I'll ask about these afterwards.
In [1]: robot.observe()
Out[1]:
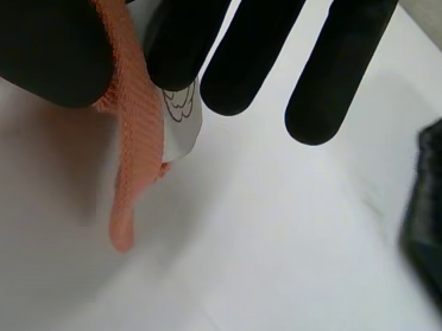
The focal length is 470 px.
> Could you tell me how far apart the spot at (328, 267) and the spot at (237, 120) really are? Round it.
9 cm.
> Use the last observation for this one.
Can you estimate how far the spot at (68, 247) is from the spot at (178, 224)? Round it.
5 cm.
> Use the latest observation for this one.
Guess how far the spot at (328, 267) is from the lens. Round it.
26 cm.
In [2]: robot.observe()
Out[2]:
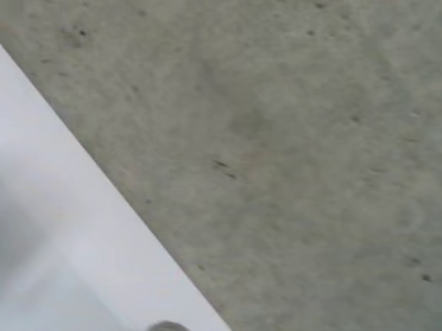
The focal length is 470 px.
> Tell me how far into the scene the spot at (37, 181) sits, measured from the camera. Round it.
37 cm.
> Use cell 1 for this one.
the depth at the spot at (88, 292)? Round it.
17 cm.
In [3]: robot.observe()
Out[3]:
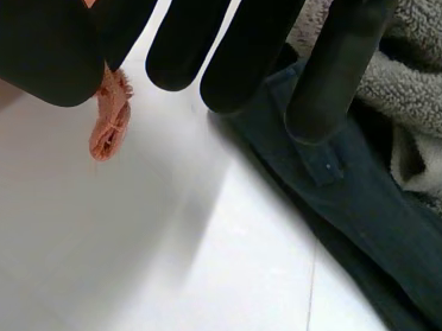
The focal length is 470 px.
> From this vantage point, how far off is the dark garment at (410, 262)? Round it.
23 cm.
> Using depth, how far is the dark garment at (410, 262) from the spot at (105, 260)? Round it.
15 cm.
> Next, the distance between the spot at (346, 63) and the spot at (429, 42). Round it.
12 cm.
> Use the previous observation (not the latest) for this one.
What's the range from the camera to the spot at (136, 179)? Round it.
52 cm.
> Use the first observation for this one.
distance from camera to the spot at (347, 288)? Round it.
26 cm.
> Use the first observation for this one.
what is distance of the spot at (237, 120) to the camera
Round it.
27 cm.
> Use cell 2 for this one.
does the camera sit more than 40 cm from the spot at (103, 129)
Yes.
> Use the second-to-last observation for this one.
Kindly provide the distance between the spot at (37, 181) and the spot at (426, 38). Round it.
38 cm.
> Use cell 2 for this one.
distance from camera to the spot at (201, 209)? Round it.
53 cm.
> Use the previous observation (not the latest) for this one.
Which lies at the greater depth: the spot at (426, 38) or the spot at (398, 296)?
The spot at (398, 296).
